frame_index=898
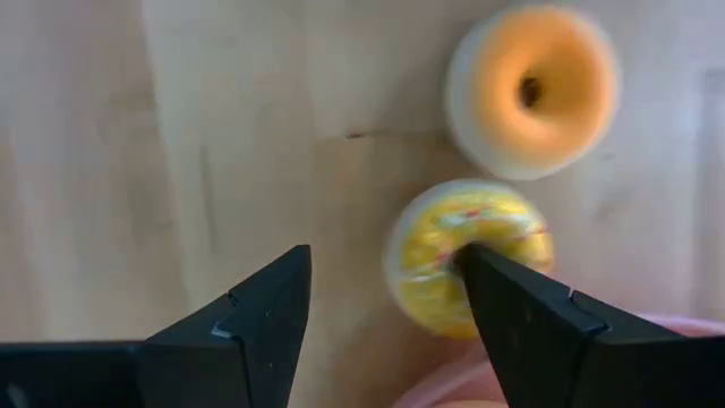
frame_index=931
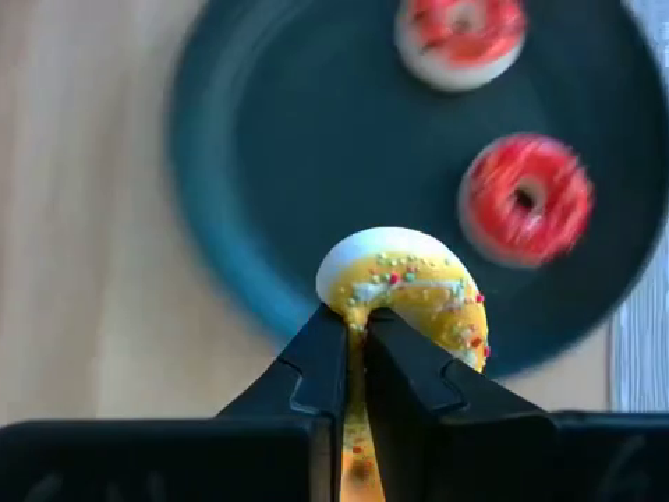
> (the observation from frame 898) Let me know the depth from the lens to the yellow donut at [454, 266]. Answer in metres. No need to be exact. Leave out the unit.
0.10
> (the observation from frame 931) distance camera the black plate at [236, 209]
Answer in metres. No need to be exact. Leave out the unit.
0.18
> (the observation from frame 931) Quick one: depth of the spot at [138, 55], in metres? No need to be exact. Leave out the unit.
0.19
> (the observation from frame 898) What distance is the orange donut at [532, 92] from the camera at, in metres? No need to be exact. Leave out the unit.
0.10
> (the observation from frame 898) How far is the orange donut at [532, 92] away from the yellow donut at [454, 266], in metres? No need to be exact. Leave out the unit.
0.05
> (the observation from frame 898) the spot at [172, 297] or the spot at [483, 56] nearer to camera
spot at [483, 56]
